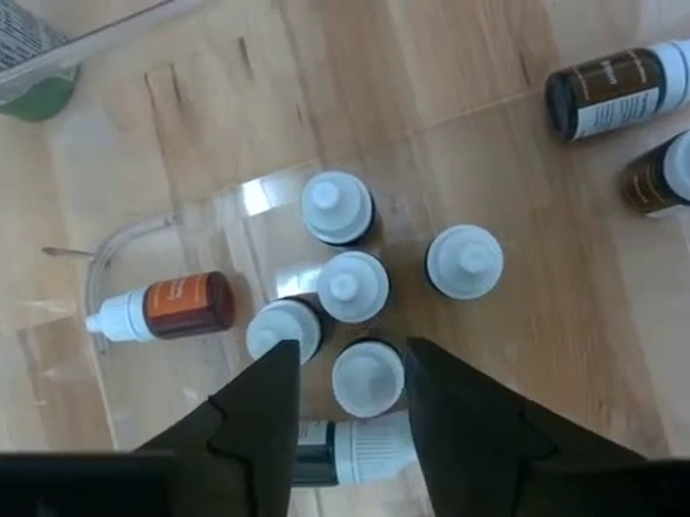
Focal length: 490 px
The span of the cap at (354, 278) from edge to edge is eighteen millimetres.
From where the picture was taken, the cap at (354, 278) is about one hundred twenty-three millimetres away.
